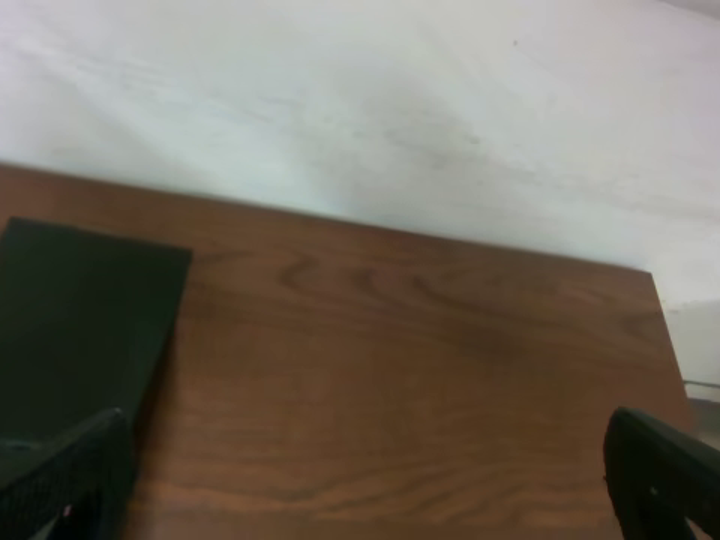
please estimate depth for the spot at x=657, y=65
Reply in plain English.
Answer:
The spot at x=657, y=65 lies at roughly 18.0 inches from the camera.
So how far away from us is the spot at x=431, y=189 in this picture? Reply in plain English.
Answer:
The distance from the camera to the spot at x=431, y=189 is 24.3 inches.
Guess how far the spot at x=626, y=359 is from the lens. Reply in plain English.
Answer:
The range from the camera to the spot at x=626, y=359 is 25.9 inches.
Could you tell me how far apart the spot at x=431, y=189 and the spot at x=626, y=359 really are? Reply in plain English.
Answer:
The vector from the spot at x=431, y=189 to the spot at x=626, y=359 has a length of 13.9 inches.
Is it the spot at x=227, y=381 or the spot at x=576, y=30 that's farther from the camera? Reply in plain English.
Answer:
Depth comparison of the spot at x=227, y=381 and the spot at x=576, y=30: the farther is the spot at x=227, y=381.
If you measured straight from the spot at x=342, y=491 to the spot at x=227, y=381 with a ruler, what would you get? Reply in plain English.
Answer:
The actual distance between the spot at x=342, y=491 and the spot at x=227, y=381 is close to 6.5 inches.
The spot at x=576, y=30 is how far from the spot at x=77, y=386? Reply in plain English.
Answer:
The straight-line distance between the spot at x=77, y=386 and the spot at x=576, y=30 is 21.8 inches.
